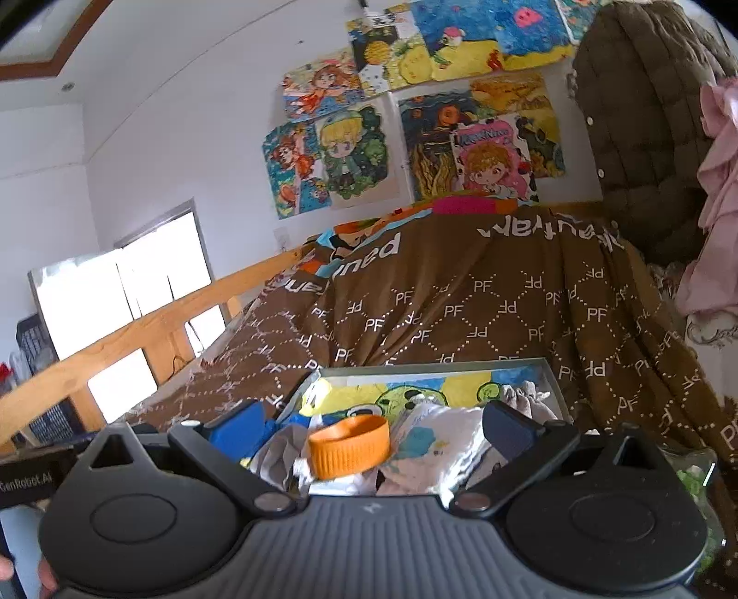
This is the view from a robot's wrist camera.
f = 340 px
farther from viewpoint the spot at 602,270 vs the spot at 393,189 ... The spot at 393,189
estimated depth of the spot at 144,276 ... 1.783 metres
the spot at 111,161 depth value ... 1.540 metres
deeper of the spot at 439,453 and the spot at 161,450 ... The spot at 439,453
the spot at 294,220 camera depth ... 1.286 metres
